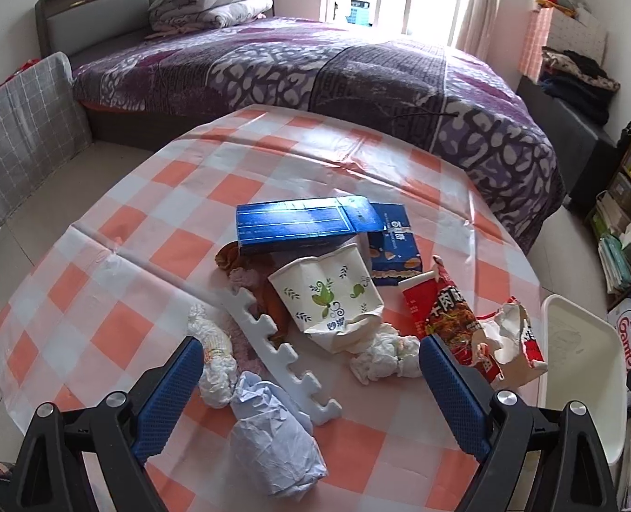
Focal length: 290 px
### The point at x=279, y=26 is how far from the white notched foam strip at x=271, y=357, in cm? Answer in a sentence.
The actual distance between the white notched foam strip at x=271, y=357 and the point at x=279, y=26 is close to 159.9 cm.

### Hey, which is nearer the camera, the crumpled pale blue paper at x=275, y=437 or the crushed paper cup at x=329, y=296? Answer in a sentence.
Between the crumpled pale blue paper at x=275, y=437 and the crushed paper cup at x=329, y=296, the one that comes first in depth is the crumpled pale blue paper.

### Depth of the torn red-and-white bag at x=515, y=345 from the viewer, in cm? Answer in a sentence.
The depth at the torn red-and-white bag at x=515, y=345 is 19.2 cm.

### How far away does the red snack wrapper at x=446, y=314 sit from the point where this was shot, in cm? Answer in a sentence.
Measured from the camera, the red snack wrapper at x=446, y=314 is 20.9 cm away.

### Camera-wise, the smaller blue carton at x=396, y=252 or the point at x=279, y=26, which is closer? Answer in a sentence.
Between the smaller blue carton at x=396, y=252 and the point at x=279, y=26, the one closer to the camera is the smaller blue carton at x=396, y=252.

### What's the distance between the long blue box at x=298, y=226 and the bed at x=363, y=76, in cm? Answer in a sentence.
Between the long blue box at x=298, y=226 and the bed at x=363, y=76, the distance is 42.2 cm.

